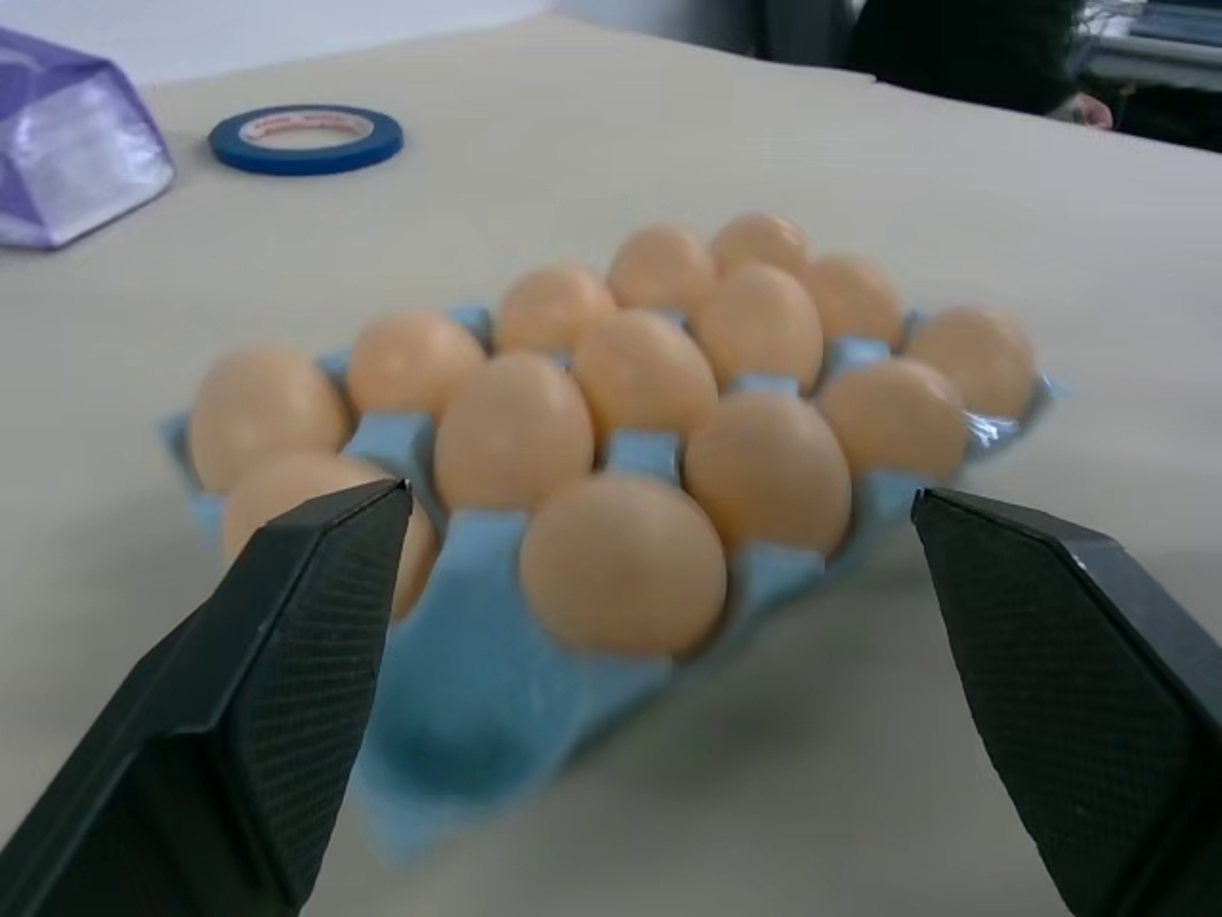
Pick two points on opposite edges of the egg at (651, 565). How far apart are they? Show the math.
True span ≈ 4.1 cm
Edge pixels: (520, 565), (724, 565)
Span in the image = 724 − 520 = 204 px
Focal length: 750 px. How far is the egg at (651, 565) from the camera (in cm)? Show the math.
Depth = focal length × true span ÷ span in the image = 750 × 4.1 ÷ 204 = 15.1 cm
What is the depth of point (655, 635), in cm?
14.2
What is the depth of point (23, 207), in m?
0.328
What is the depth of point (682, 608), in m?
0.144
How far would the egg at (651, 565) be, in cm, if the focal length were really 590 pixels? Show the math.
Depth = focal length × true span ÷ span in the image = 590 × 4.1 ÷ 204 = 11.9 cm
